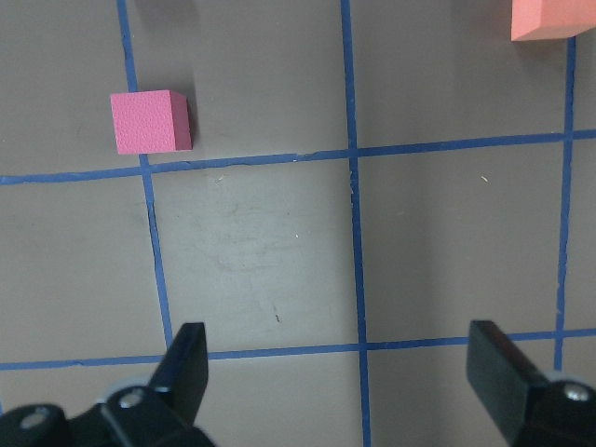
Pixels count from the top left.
[request] In the camera's view, should the gripper head left or right to get from the orange block at pixel (538, 19) to the pinkish-red block at pixel (150, 118)?
[reply] Left.
[request] If y grows downward from the top of the photo, does the orange block at pixel (538, 19) have a smaller y than the pinkish-red block at pixel (150, 118)?
[reply] Yes.
[request] In a swap of the pinkish-red block at pixel (150, 118) and the orange block at pixel (538, 19), is the pinkish-red block at pixel (150, 118)'s trip across the image toward the right or left?
[reply] Right.
